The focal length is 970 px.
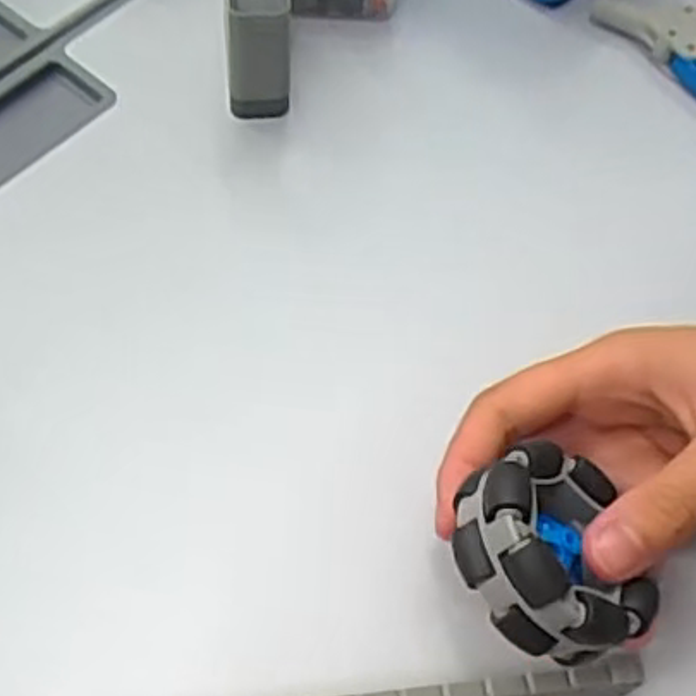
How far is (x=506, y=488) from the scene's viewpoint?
25.8 cm

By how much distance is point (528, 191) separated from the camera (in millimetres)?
433

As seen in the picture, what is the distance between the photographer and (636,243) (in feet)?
1.42

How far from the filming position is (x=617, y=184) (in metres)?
0.43

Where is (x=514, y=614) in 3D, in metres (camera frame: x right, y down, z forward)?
(0.044, 0.070, 0.250)

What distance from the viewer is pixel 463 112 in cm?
43.7

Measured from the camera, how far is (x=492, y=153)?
0.44 metres

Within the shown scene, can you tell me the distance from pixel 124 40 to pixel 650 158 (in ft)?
0.75

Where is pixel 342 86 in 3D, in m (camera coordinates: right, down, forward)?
(-0.003, -0.109, 0.434)

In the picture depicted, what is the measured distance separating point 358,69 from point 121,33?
10.3 centimetres

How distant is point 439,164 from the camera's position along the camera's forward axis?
43.2 centimetres

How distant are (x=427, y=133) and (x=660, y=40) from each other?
4.07 inches

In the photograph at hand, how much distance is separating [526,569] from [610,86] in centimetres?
26.0

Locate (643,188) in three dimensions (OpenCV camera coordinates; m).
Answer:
(0.123, -0.065, 0.431)

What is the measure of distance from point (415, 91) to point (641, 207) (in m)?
0.11

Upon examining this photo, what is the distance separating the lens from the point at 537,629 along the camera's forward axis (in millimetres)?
250

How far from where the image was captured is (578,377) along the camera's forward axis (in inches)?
11.95

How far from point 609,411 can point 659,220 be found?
151mm
